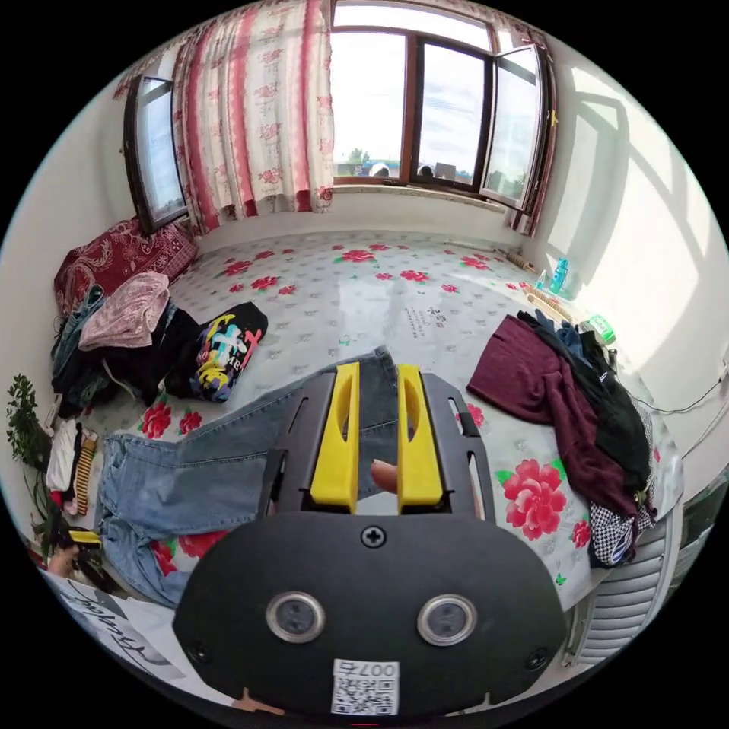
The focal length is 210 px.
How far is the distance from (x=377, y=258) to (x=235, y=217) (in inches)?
46.99

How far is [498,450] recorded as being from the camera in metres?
0.48

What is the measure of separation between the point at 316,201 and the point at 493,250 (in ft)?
5.18

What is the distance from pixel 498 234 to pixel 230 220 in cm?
228.6

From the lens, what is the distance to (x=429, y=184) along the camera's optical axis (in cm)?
136.0

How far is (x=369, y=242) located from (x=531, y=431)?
155.5 centimetres

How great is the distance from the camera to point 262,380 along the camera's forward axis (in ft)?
2.07

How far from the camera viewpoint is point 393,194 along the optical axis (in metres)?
1.31

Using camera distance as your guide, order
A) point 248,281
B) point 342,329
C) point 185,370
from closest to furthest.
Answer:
point 185,370 < point 342,329 < point 248,281

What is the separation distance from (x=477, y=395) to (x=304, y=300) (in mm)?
799

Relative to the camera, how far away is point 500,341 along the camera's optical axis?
0.76m

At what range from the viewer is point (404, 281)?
1070 millimetres

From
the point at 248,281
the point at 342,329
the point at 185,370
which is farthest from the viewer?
the point at 248,281

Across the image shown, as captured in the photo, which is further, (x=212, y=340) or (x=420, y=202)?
(x=420, y=202)

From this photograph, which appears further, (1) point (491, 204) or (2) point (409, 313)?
(1) point (491, 204)

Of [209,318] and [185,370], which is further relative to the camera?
[209,318]

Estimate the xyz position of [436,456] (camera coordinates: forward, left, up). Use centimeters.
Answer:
(6.8, -2.5, -3.2)

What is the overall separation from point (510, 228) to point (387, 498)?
2.15 meters

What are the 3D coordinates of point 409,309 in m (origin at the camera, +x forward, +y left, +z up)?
(0.892, -0.194, 0.238)

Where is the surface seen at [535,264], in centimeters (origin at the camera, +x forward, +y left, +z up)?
(140.2, -149.7, 89.2)

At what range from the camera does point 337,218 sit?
4.801ft

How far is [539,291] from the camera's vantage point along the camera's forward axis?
1041 mm

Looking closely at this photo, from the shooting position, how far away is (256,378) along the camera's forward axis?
0.64m
